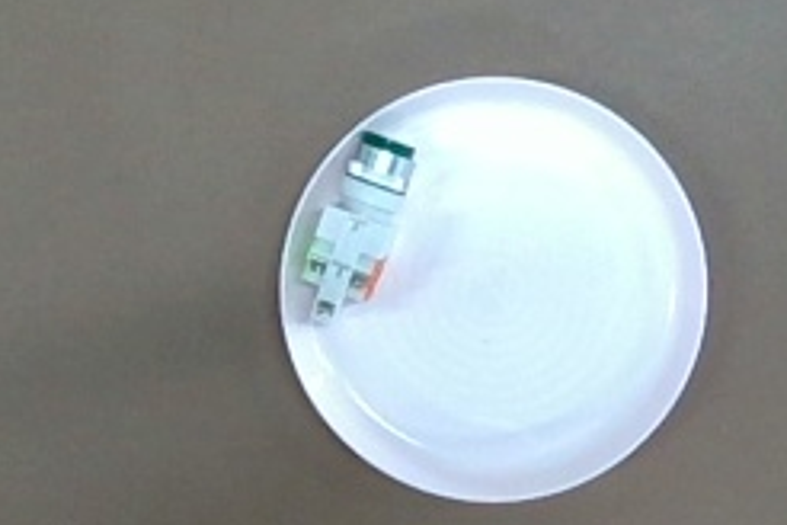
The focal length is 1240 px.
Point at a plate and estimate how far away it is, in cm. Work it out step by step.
Pixel: (526, 347)
Edge pixels: (279, 289), (705, 289)
Span in pixels = 705 − 279 = 426 px
Real span ≈ 18.5 cm
Distance from the camera = focal length × real span / span in pixels = 1240 × 18.5 / 426 = 53.8 cm
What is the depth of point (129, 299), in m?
0.557
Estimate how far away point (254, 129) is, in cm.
54.5
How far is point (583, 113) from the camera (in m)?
0.534
